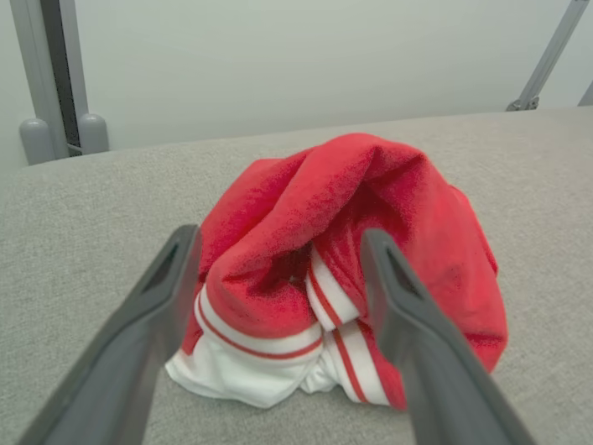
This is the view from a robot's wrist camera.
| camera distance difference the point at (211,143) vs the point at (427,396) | 320 millimetres |
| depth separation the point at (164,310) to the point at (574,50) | 875 millimetres |
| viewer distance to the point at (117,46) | 551 millimetres |
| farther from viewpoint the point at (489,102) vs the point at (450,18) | The point at (489,102) |
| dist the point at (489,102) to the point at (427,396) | 1066 millimetres |
